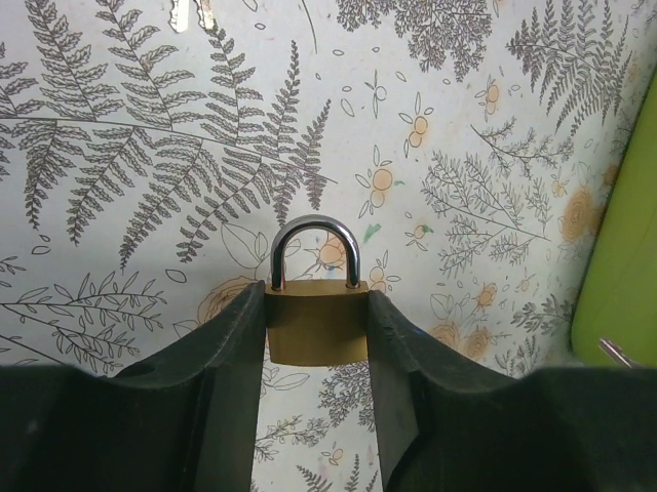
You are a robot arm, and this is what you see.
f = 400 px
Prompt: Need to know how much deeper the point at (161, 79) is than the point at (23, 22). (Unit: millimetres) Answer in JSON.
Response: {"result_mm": 23}

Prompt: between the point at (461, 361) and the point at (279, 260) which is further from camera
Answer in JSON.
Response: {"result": "point at (279, 260)"}

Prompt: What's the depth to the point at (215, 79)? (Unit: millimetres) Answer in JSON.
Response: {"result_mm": 150}

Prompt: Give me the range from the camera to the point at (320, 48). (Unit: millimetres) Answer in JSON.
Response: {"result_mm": 170}

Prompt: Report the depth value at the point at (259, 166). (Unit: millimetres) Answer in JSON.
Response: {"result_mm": 168}

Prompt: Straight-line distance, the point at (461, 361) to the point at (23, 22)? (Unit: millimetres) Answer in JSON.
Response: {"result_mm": 151}

